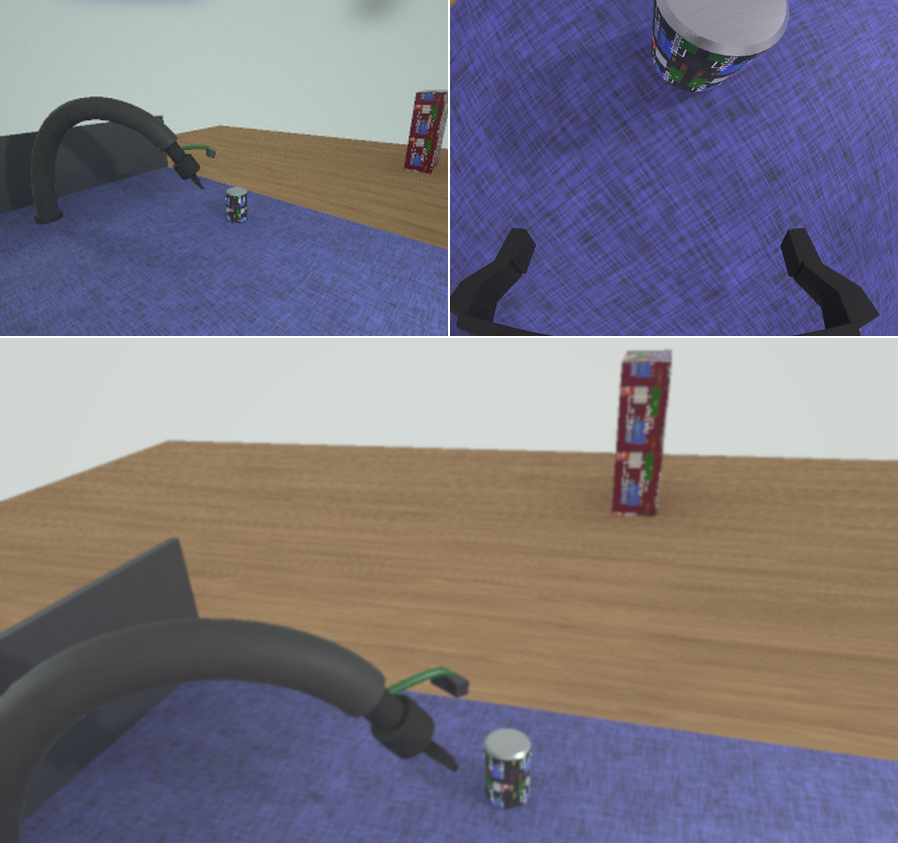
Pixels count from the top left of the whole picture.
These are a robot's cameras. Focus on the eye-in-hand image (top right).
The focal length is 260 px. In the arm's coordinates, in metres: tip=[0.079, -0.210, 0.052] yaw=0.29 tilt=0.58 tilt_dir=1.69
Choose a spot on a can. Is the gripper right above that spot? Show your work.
Can: pixel (712, 38)
Going straight down, the gripper lands at: (650, 184)
Error right in the image ~ 0.029 m
Error up in the image ~ 0.089 m
Image right, in the arm's axes = (cos(yaw), sin(yaw)) = (cos(0.29), sin(0.29)) = (0.958, 0.286)
Image up, in the arm's axes = (-sin(yaw), cos(yaw)) = (-0.286, 0.958)
Move = error right * image right + error up * image up = 0.029 * (0.958, 0.286) + 0.089 * (-0.286, 0.958) = (0.002, 0.094) m
Target = tip + move = (0.079, -0.210) + (0.002, 0.094) = (0.081, -0.116) m
Length of the move = sqrt(0.002**2 + 0.094**2) = 0.094 m
Lined up (within 0.02 m)? 0.094 >= 0.02, so no
